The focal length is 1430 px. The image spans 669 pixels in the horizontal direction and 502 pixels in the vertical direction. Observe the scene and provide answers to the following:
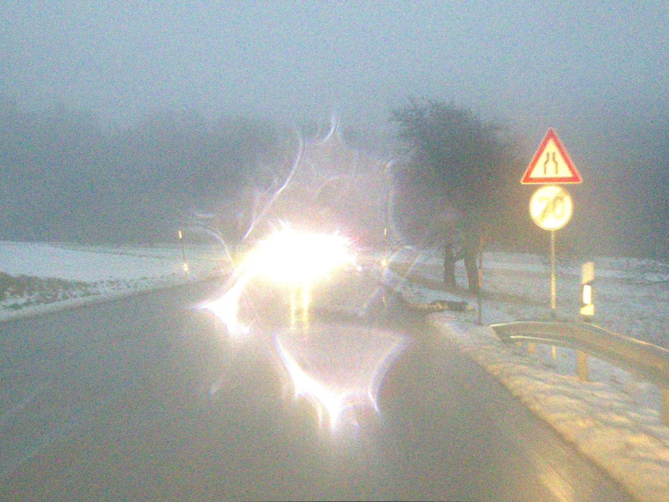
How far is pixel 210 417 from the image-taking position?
1171 centimetres

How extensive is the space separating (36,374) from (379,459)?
6.96 meters

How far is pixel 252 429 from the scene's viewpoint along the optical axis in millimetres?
11156

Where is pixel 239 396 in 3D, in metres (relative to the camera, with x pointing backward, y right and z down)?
(-13.47, -0.89, 1.36)

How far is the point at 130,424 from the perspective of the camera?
11.5 meters

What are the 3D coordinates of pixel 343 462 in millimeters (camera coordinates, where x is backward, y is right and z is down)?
(-9500, 60, 1395)

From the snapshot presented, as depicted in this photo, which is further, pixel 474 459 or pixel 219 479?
pixel 474 459

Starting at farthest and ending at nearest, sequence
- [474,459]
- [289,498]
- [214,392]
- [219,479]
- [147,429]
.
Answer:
[214,392] > [147,429] > [474,459] > [219,479] > [289,498]

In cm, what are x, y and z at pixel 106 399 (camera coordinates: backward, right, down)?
(-1300, -206, 133)

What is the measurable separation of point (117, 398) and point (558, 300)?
15.3 feet

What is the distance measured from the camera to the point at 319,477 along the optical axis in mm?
8880

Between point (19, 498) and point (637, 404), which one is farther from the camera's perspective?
point (637, 404)

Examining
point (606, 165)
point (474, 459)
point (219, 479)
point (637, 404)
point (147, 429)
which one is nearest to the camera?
point (219, 479)

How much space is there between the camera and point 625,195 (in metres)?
18.4

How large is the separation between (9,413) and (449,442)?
3.93 m

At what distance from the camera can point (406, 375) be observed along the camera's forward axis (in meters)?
15.0

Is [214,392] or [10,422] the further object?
[214,392]

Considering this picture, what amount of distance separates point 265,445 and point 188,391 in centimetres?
379

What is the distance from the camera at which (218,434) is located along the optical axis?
10930mm

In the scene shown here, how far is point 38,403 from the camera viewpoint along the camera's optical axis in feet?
42.3

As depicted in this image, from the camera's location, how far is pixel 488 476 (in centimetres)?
896

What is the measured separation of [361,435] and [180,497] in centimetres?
268

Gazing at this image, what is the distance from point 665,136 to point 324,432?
899 centimetres
